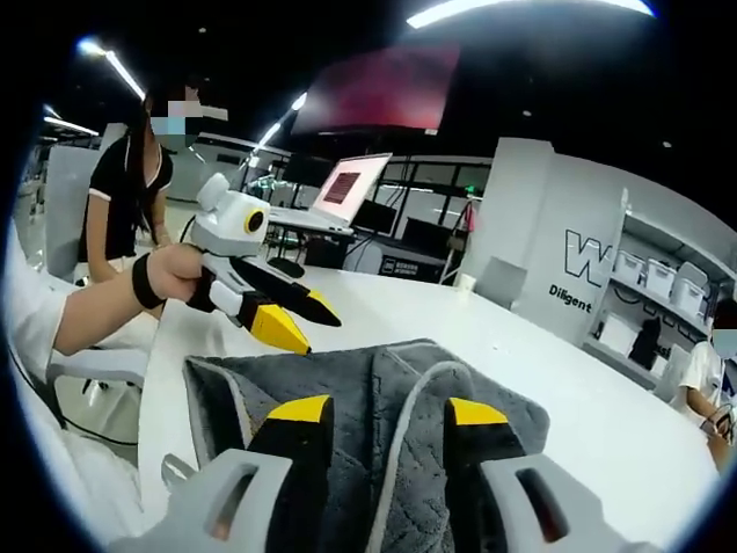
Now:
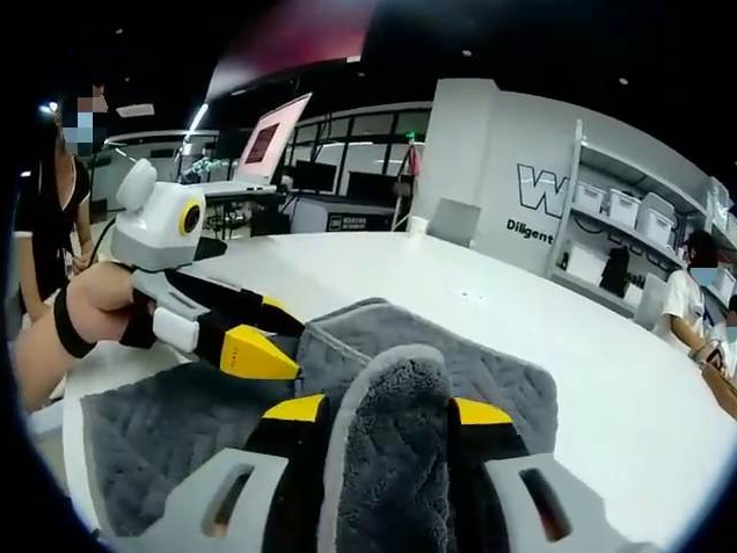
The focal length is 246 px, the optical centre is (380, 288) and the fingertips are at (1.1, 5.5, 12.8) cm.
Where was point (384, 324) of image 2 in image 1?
[433, 358]
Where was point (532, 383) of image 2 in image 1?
[531, 414]
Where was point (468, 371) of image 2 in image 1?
[485, 399]
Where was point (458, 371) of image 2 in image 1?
[479, 397]
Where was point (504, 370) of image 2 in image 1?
[512, 403]
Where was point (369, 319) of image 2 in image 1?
[422, 352]
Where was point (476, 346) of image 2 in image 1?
[497, 384]
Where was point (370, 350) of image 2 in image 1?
[420, 371]
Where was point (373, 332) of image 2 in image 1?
[423, 361]
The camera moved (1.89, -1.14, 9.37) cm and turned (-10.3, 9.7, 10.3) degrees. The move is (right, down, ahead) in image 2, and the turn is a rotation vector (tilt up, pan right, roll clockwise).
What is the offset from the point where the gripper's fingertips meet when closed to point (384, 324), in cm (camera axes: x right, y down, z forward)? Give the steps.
Match in image 1: (433, 358)
Lens distortion: too large to triangulate
Depth by eye ≈ 26.4 cm
Right of the camera = (x − centre x) × depth ÷ focal length = (384 − 380) × 26.4 ÷ 246 = 0.4 cm
Down from the camera = (y − centre y) × depth ÷ focal length = (324 − 288) × 26.4 ÷ 246 = 3.9 cm
Offset = (right, down, depth) − fingertips = (0.4, 3.9, 26.4) − (1.1, 5.5, 12.8) = (-0.7, -1.6, 13.6) cm
If I closed now, would that point be between the fingertips? no
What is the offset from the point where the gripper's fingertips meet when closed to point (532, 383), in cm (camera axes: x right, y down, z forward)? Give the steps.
Match in image 1: (531, 414)
Lens distortion: too large to triangulate
Depth by eye ≈ 18.3 cm
Right of the camera ≈ 14.0 cm
Down from the camera ≈ 8.8 cm
Offset = (right, down, depth) − fingertips = (14.0, 8.8, 18.3) − (1.1, 5.5, 12.8) = (12.9, 3.3, 5.5) cm
If I closed now, would that point be between the fingertips? no
